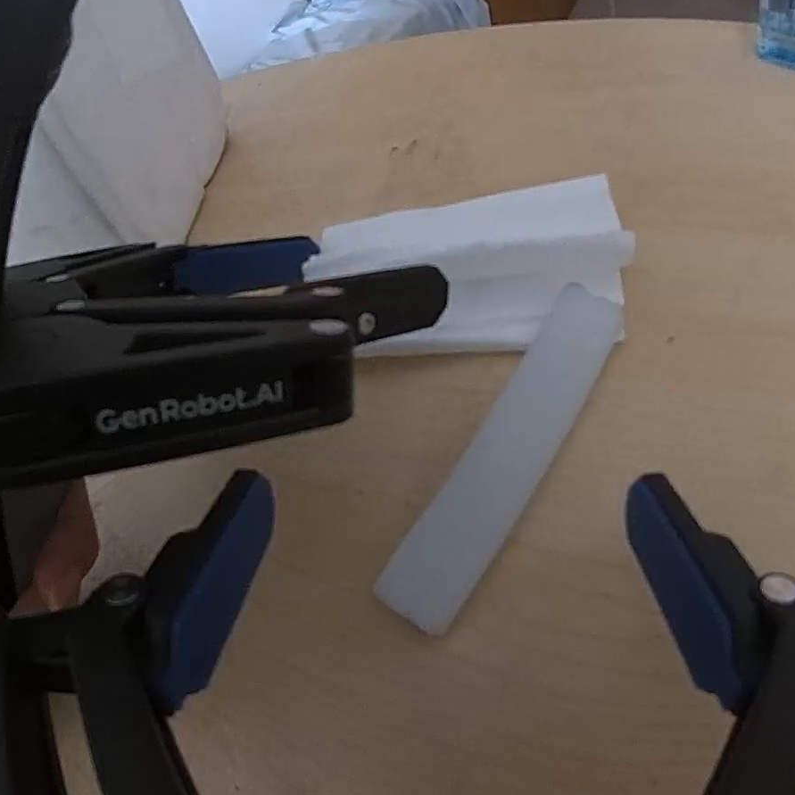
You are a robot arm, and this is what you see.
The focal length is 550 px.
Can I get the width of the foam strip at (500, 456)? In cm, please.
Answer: Around 2.2 centimeters, I'd say.
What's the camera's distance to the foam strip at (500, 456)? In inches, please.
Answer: Roughly 5.6 inches.
